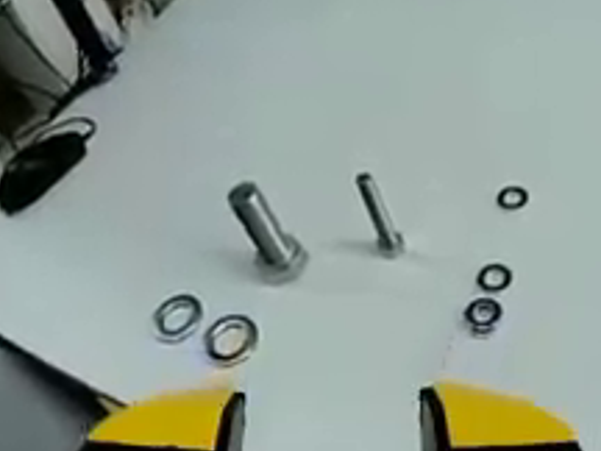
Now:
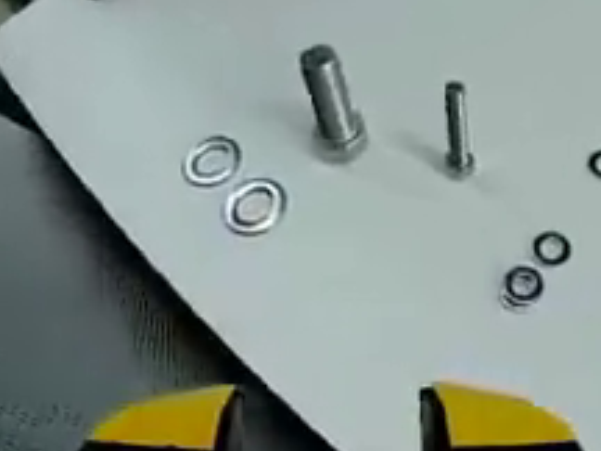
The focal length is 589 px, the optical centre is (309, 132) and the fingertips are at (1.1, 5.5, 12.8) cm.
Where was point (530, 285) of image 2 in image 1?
[489, 312]
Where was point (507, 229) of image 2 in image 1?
[451, 279]
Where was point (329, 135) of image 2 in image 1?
[272, 259]
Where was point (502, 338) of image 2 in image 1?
[477, 363]
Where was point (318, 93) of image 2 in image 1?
[252, 224]
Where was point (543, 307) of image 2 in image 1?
[505, 330]
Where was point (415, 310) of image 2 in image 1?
[393, 374]
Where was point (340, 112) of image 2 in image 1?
[275, 237]
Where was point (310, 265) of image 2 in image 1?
[294, 371]
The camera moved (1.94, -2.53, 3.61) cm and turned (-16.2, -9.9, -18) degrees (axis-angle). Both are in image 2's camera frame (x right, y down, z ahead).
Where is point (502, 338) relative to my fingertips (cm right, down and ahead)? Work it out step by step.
In image 1: (477, 363)
Lens distortion: too large to triangulate
Depth by eye ≈ 24.1 cm
Right of the camera ≈ 8.6 cm
Down from the camera ≈ 9.2 cm
Offset = (right, down, depth) − fingertips = (8.6, 9.2, 24.1) − (1.1, 5.5, 12.8) = (7.5, 3.7, 11.3) cm
Between the fingers? no
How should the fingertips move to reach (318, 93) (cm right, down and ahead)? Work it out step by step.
In image 1: (252, 224)
Lens distortion: small
Without the rotation = (252, 224) rotated by (16.2, 9.9, 18) degrees = (354, 53)
Disparity in y = 53 − 93 = -40 px
Pixels from centre = 53 − 132 = -79 px
Depth = (focal length × move down − pixels from centre × move ahead) ÷ disparity = (589 × (-2.53) − (-79) × 3.61) ÷ (-40) = (-1490.17 − (-285.19)) ÷ (-40) = -1204.98 ÷ (-40) = 30.1 cm
Right of the camera = (x − centre x) × depth ÷ focal length = (318 − 309) × 30.1 ÷ 589 = 0.5 cm
Down from the camera = (y − centre y) × depth ÷ focal length = (93 − 132) × 30.1 ÷ 589 = -2.0 cm
Offset = (right, down, depth) − fingertips = (0.5, -2.0, 30.1) − (1.1, 5.5, 12.8) = (-0.6, -7.5, 17.3) cm
Between the fingers? no
